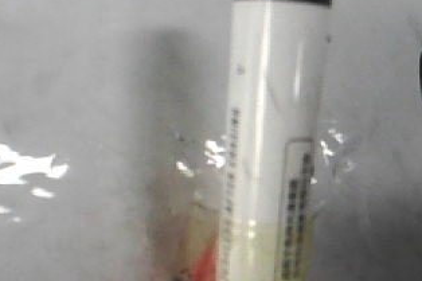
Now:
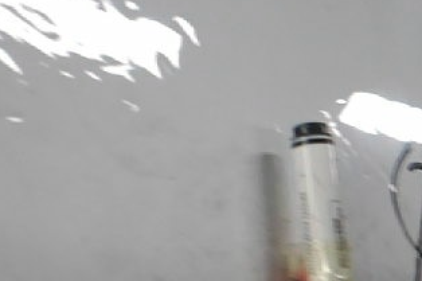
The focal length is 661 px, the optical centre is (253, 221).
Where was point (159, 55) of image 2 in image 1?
out of view
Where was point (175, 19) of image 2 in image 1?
out of view
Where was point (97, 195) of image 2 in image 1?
out of view
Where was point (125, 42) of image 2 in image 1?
out of view
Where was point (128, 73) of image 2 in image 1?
out of view
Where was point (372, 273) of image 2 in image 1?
[361, 212]
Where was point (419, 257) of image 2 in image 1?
out of view
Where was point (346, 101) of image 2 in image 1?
out of view
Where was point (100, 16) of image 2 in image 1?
out of view
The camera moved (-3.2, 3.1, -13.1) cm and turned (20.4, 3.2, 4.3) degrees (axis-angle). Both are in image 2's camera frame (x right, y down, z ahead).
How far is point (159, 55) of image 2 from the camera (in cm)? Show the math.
Match in image 1: out of view, so can't triangulate
Depth by eye ≈ 22.3 cm
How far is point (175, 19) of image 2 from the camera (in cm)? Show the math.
Match in image 1: out of view, so can't triangulate
Depth by eye ≈ 22.9 cm
